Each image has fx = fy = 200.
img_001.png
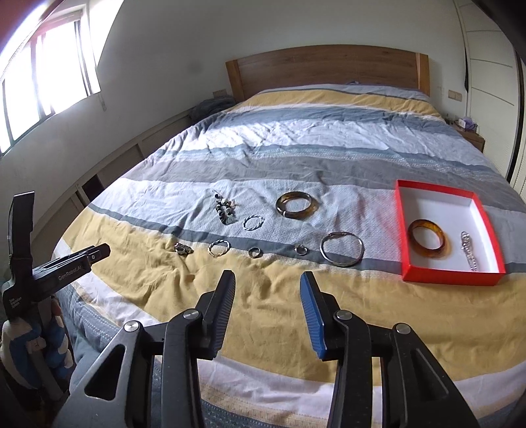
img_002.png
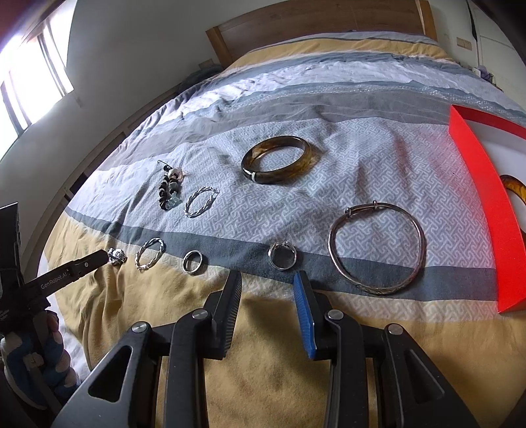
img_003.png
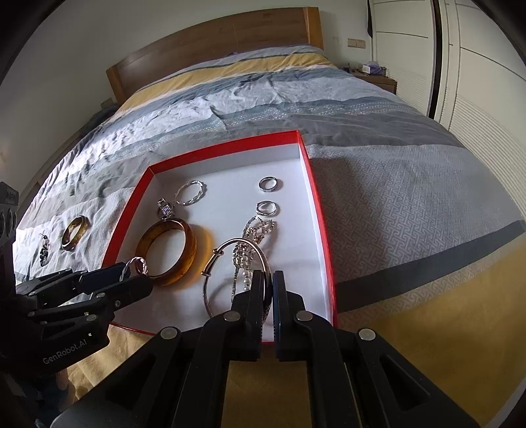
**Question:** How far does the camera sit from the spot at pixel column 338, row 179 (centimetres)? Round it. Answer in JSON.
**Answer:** {"estimate_cm": 21}

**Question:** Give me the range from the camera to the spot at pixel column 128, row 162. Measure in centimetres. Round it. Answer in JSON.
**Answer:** {"estimate_cm": 37}

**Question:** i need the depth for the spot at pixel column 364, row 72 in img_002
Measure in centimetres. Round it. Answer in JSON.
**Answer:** {"estimate_cm": 39}

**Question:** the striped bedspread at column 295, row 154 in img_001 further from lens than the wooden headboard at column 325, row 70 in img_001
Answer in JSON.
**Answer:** {"estimate": false}

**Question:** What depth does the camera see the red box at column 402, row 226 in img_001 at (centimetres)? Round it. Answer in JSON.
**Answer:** {"estimate_cm": 27}

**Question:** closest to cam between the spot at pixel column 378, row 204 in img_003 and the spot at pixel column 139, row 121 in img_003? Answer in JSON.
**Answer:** {"estimate": "spot at pixel column 378, row 204 in img_003"}

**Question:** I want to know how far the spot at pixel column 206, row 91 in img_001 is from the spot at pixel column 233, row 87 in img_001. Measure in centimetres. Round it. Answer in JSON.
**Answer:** {"estimate_cm": 35}

